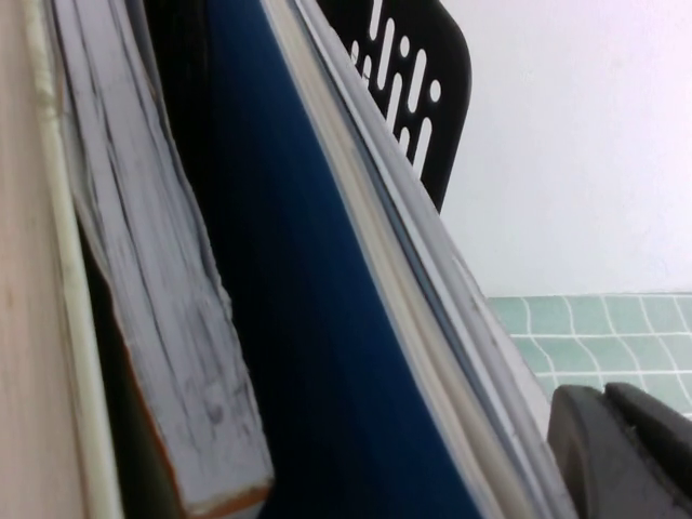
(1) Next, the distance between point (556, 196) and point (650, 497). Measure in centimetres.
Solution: About 48.3 centimetres.
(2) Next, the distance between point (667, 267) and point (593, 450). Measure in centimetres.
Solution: About 69.0 centimetres.
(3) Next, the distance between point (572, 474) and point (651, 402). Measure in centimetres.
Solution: About 2.3 centimetres.
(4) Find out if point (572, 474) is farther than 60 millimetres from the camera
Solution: Yes.
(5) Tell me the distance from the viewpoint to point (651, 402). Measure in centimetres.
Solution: About 10.5 centimetres.
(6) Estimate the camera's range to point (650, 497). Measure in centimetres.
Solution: About 7.8 centimetres.
